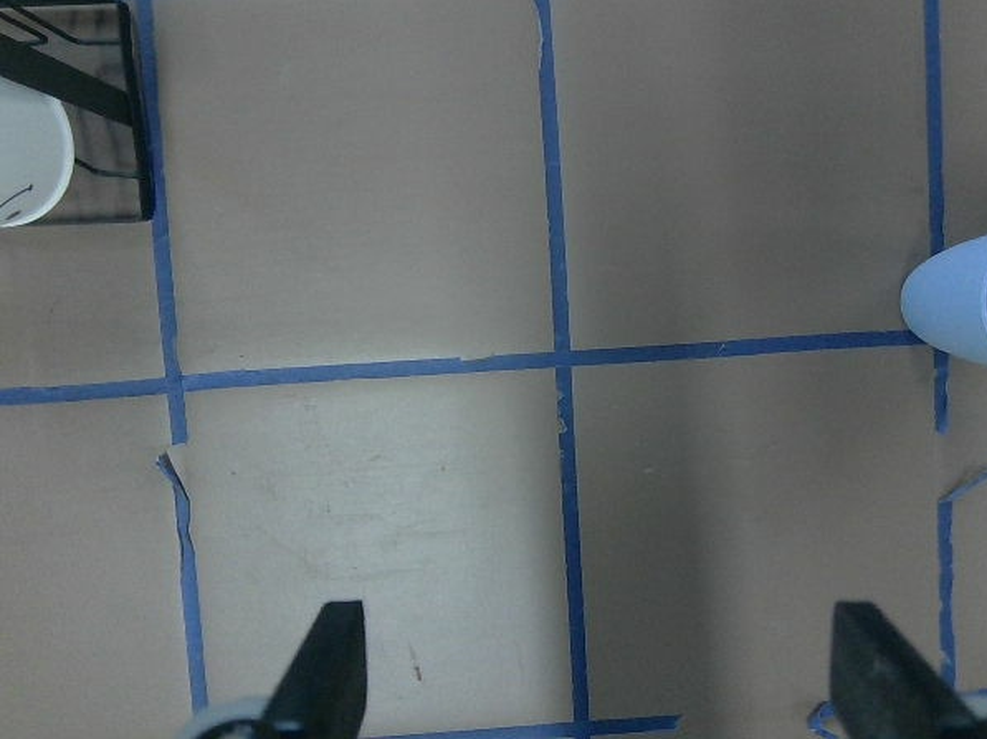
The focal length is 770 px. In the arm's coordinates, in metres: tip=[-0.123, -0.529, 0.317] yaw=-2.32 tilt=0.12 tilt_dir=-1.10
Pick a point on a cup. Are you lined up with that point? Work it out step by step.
Cup: pixel (979, 300)
Spot straight below the gripper: (537, 434)
Offset right in the image ≈ 0.221 m
Offset up in the image ≈ 0.076 m
Image right, in the arm's axes = (cos(yaw), sin(yaw)) = (cos(-2.32), sin(-2.32)) = (-0.681, -0.732)
Image up, in the arm's axes = (-sin(yaw), cos(yaw)) = (0.732, -0.681)
Move = offset right · image right + offset up · image up = 0.221 · (-0.681, -0.732) + 0.076 · (0.732, -0.681) = (-0.095, -0.214) m
Target = tip + move = (-0.123, -0.529) + (-0.095, -0.214) = (-0.218, -0.743) m
Distance to move = √((-0.095)² + (-0.214)²) = 0.234 m
Lined up (within 0.02 m)? 0.234 ≥ 0.02, so no
